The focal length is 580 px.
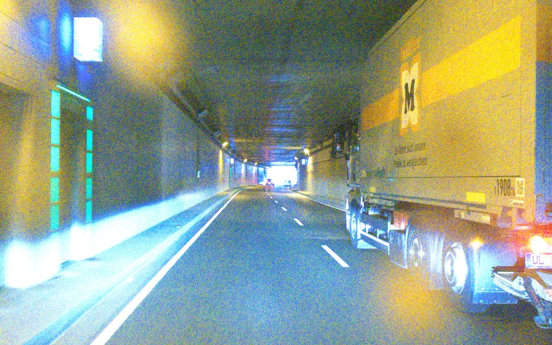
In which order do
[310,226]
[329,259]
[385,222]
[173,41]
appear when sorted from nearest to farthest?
[385,222] → [329,259] → [173,41] → [310,226]

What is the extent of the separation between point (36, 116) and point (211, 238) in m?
7.54

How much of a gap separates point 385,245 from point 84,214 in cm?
513

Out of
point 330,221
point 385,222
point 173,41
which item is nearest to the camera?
point 385,222

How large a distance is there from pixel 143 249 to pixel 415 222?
5.03 metres

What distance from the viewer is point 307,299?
7.44m

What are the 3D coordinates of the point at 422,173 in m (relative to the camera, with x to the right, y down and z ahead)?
(2.04, 0.01, 8.10)

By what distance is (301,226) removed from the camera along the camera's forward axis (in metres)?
18.3

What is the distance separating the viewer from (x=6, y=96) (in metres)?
5.97

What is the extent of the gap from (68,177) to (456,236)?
5.23 metres

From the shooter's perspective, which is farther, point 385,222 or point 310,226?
point 310,226

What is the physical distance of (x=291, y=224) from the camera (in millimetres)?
19244

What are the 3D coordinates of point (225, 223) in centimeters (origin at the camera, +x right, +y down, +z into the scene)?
(-167, 161, 1918)

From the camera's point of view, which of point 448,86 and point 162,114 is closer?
point 448,86

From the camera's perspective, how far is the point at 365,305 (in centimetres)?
711

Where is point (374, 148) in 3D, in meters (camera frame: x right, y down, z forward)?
(1.89, -0.43, 11.15)

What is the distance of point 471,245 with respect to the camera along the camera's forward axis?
6.57 metres

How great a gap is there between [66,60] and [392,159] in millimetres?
5335

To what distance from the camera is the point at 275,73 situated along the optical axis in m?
18.2

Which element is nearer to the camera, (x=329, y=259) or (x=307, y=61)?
(x=329, y=259)

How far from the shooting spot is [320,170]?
5335cm

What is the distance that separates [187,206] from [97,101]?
14.2 metres

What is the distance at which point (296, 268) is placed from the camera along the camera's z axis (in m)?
9.91
